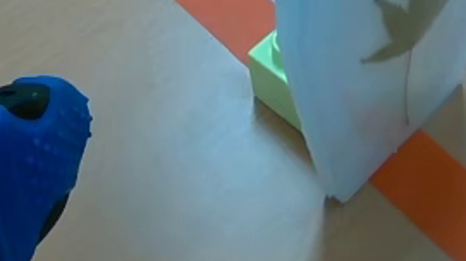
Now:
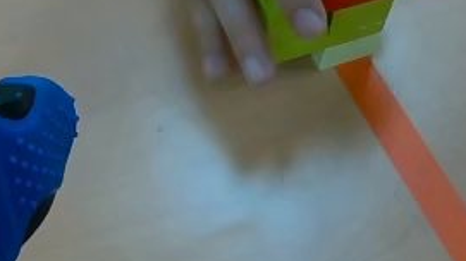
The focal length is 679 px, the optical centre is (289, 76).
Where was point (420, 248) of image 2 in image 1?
out of view
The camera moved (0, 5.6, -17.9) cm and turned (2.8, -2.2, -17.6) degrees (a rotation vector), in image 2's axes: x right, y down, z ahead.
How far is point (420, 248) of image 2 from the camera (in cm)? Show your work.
In image 1: out of view, so can't triangulate
Estimated depth ≈ 28.6 cm
